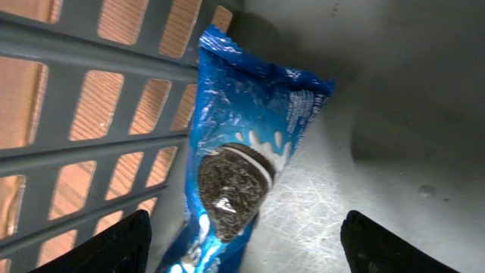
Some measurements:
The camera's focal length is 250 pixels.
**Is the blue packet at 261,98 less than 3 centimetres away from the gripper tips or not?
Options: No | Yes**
No

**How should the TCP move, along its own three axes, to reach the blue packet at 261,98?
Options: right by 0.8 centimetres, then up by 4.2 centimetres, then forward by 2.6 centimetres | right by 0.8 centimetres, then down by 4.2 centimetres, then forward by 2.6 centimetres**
right by 0.8 centimetres, then up by 4.2 centimetres, then forward by 2.6 centimetres

